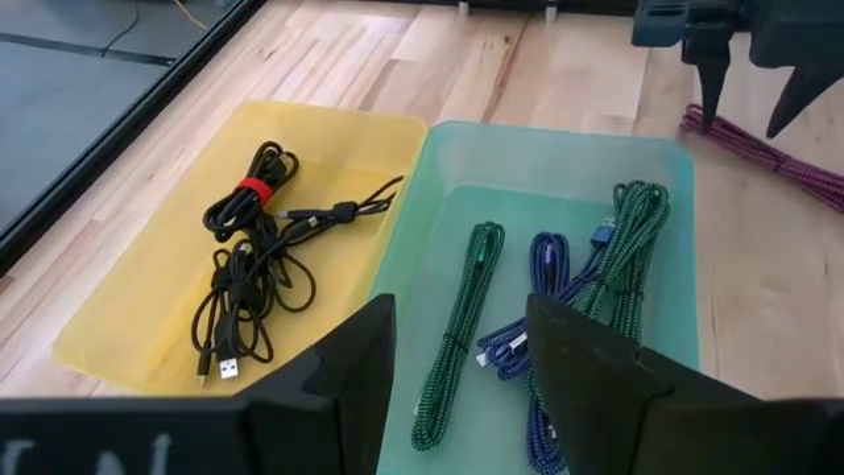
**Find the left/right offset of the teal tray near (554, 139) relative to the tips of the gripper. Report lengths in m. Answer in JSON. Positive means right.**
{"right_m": 0.085}

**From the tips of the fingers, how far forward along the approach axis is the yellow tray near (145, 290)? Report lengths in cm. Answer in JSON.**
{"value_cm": 19.9}

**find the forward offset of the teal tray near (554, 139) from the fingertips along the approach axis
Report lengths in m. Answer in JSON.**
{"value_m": 0.227}

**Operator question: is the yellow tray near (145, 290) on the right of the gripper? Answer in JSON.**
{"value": false}

